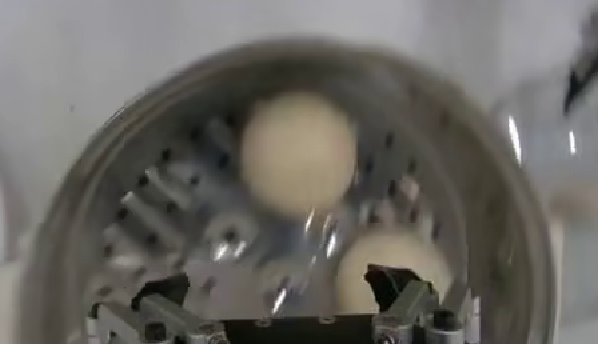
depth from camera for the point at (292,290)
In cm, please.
Approx. 30.4 centimetres
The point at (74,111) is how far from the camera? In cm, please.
Approx. 38.6 centimetres
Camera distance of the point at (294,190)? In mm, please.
Approx. 263 millimetres
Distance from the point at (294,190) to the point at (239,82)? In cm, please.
Approx. 7.2 centimetres
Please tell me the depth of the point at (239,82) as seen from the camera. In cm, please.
Approx. 26.3 centimetres
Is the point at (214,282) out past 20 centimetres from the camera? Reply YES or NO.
YES
